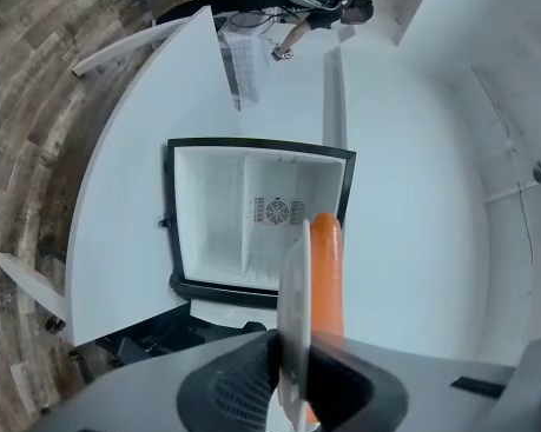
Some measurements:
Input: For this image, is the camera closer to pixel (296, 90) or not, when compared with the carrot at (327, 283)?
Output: No.
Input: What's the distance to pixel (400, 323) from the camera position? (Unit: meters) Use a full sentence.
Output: Looking through the camera, pixel (400, 323) is about 0.924 m away.
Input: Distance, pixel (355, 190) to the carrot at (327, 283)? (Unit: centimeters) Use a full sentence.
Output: The actual distance between pixel (355, 190) and the carrot at (327, 283) is close to 121.9 cm.
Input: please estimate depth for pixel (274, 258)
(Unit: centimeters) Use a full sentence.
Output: Relative to the camera, pixel (274, 258) sits at a depth of 65.2 cm.
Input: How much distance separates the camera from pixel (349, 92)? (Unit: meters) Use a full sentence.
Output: Measured from the camera, pixel (349, 92) is 1.381 m away.
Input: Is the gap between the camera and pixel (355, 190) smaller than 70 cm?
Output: No.
